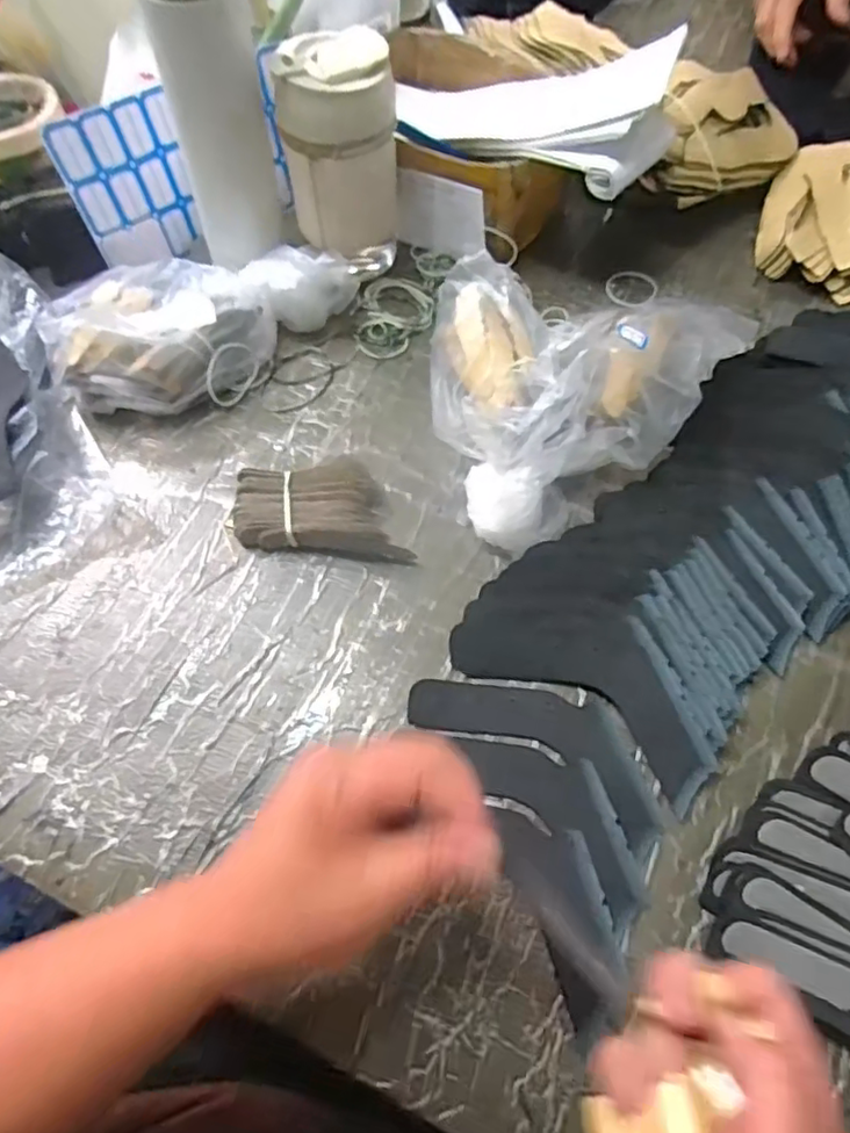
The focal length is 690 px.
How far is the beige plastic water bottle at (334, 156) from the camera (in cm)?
51.6
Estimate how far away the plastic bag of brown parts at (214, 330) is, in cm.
51.9
